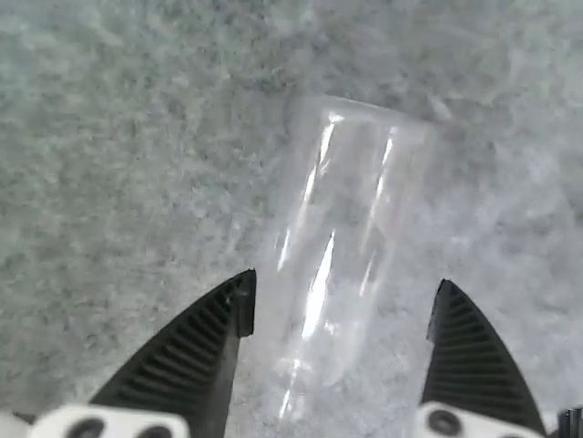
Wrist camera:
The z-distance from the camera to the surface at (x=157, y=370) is 9.0 centimeters.
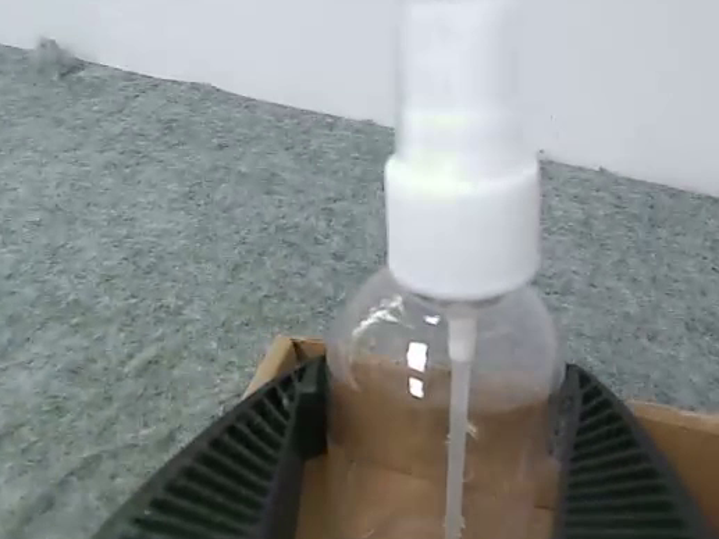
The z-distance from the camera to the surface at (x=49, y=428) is 21.3 centimeters.
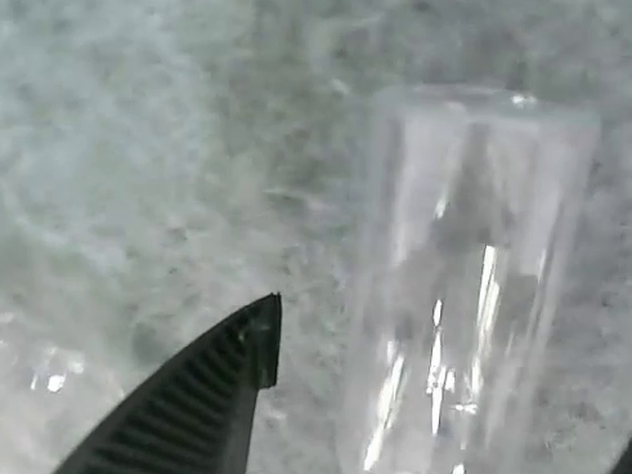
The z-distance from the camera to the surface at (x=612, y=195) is 13.2 centimeters.
